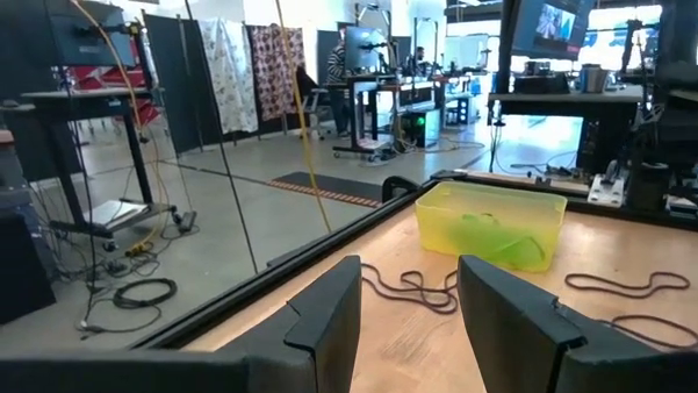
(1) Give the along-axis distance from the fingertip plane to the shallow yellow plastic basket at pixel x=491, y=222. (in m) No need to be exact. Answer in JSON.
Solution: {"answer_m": 0.34}
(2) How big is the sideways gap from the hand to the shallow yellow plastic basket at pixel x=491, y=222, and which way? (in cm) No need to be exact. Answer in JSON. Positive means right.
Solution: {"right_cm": 13}
